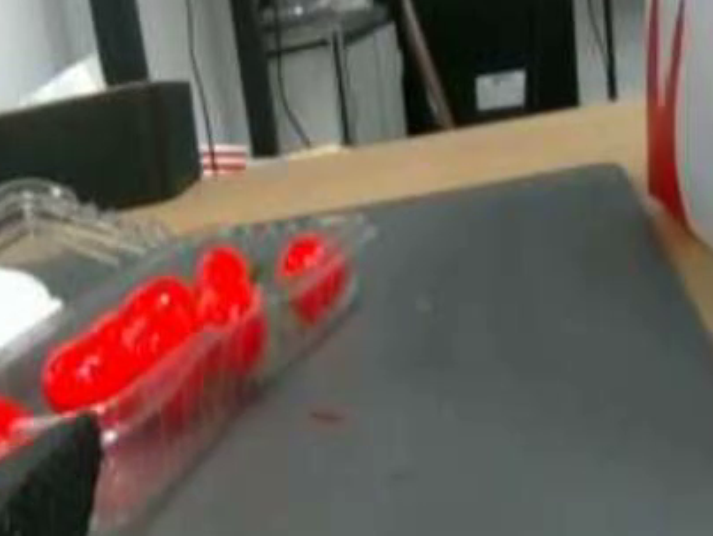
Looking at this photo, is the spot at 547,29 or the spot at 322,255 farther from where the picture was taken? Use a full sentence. Comparing the spot at 547,29 with the spot at 322,255, the object at greater depth is the spot at 547,29.
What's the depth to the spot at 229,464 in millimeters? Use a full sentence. The distance from the camera to the spot at 229,464 is 283 millimeters.
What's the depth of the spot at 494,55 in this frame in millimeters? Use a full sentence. The spot at 494,55 has a depth from the camera of 2759 millimeters.
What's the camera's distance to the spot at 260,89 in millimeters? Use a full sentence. In camera coordinates, the spot at 260,89 has a depth of 1524 millimeters.
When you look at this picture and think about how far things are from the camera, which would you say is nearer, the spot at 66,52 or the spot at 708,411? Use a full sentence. Checking the spot at 66,52 against the spot at 708,411, the one with less depth is the spot at 708,411.
